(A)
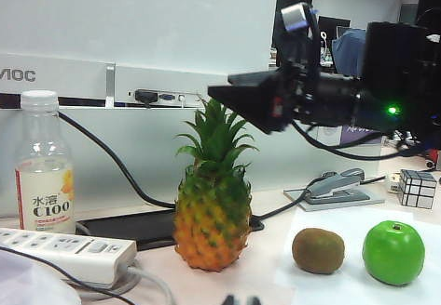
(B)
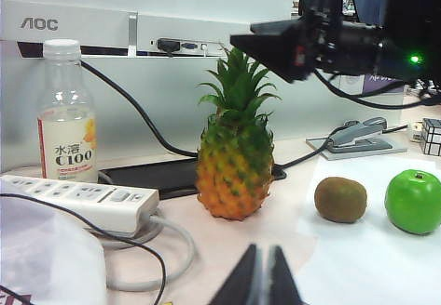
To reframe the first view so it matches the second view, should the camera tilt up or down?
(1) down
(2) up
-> 1
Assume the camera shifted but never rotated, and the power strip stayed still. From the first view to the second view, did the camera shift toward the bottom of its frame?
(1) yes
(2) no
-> 1
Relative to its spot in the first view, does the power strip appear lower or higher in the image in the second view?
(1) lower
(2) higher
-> 2
